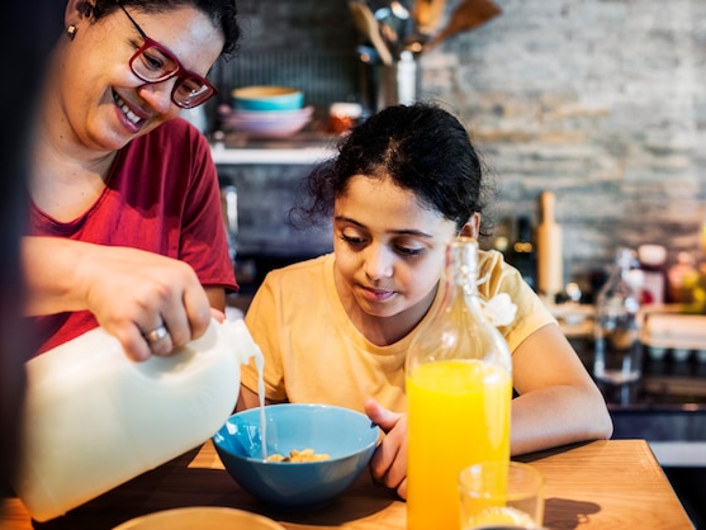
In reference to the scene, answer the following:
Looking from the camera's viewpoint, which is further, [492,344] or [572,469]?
[572,469]

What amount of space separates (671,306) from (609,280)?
0.29m

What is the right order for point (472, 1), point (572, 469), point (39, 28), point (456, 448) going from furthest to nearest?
point (472, 1) > point (572, 469) > point (456, 448) > point (39, 28)

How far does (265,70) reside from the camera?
307 centimetres

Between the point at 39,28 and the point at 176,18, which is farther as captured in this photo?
the point at 176,18

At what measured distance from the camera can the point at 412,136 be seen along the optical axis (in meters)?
1.53

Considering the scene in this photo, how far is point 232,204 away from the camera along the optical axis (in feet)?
9.75

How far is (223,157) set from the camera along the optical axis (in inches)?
112

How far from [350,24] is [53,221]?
1.74 metres

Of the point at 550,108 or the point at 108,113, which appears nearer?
the point at 108,113

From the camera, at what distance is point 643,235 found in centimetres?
306

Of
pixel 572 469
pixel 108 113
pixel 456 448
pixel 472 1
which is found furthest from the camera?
pixel 472 1

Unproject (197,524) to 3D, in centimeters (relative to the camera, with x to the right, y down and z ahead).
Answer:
(-15, 26, 88)

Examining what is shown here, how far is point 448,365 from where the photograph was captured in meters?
0.99

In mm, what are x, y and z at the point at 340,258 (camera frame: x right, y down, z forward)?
(-21, -12, 1491)

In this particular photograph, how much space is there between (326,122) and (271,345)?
1.47 metres

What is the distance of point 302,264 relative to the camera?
176 cm

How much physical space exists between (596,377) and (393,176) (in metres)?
1.40

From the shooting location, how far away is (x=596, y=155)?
3.01m

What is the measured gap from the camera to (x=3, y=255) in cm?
36

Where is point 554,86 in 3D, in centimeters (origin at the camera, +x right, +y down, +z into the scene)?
(67, -60, 296)

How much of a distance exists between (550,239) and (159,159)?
5.41ft

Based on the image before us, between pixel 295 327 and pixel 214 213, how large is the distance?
0.27m
